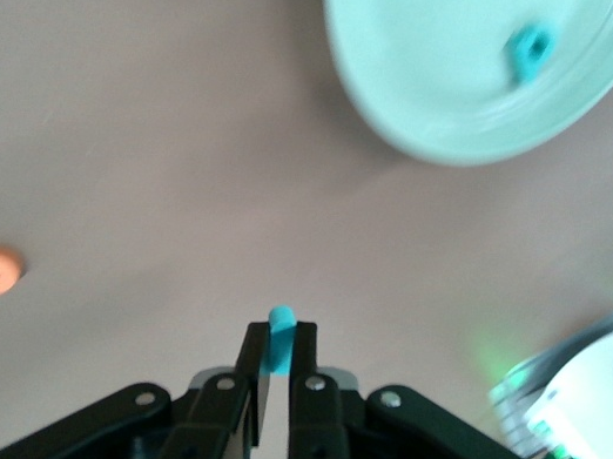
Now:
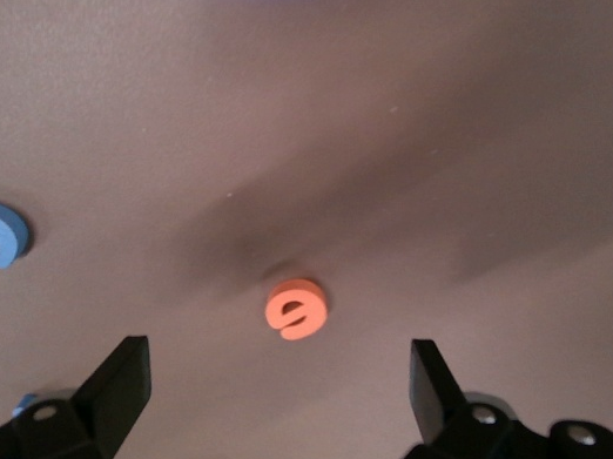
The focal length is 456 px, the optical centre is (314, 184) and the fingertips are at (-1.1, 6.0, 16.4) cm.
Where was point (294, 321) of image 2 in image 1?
out of view
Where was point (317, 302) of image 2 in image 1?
[6, 264]
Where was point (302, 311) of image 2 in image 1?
out of view
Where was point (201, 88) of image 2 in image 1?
out of view
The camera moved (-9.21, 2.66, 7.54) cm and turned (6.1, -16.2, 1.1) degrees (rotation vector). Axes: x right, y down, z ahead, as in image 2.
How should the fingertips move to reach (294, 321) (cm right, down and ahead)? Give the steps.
In image 1: out of view, so can't triangulate
Depth by eye ≈ 19.6 cm
Right of the camera = (x − centre x) × depth ÷ focal length = (294 − 314) × 19.6 ÷ 456 = -0.9 cm
Down from the camera = (y − centre y) × depth ÷ focal length = (321 − 184) × 19.6 ÷ 456 = 5.9 cm
Offset = (right, down, depth) − fingertips = (-0.9, 5.9, 19.6) − (-1.1, 6.0, 16.4) = (0.2, -0.1, 3.2) cm
Between the fingers? no
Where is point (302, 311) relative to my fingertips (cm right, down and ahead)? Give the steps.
In image 1: out of view, so can't triangulate
Depth by eye ≈ 19.1 cm
Right of the camera = (x − centre x) × depth ÷ focal length = (302 − 314) × 19.1 ÷ 456 = -0.5 cm
Down from the camera = (y − centre y) × depth ÷ focal length = (311 − 184) × 19.1 ÷ 456 = 5.3 cm
Offset = (right, down, depth) − fingertips = (-0.5, 5.3, 19.1) − (-1.1, 6.0, 16.4) = (0.6, -0.7, 2.7) cm
Between the fingers? no
